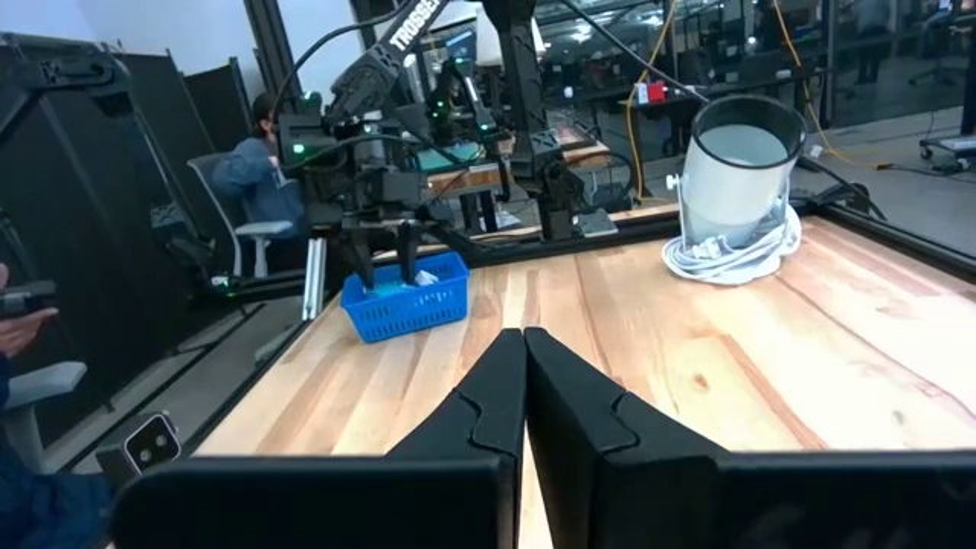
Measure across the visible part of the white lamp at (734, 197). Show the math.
Real size ≈ 20.8 cm
Edges: (729, 284), (741, 97)
Size in pixels = √((741 - 729)² + (284 - 97)²) = 187 px
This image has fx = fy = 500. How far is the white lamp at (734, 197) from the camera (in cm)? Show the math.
Distance from the camera = focal length × real size / size in pixels = 500 × 20.8 / 187 = 55.6 cm
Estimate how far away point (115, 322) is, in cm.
244.5
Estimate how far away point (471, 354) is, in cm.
51.9
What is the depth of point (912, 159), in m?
3.676
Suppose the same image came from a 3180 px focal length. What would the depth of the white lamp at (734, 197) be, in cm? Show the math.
Distance from the camera = focal length × real size / size in pixels = 3180 × 20.8 / 187 = 353.7 cm
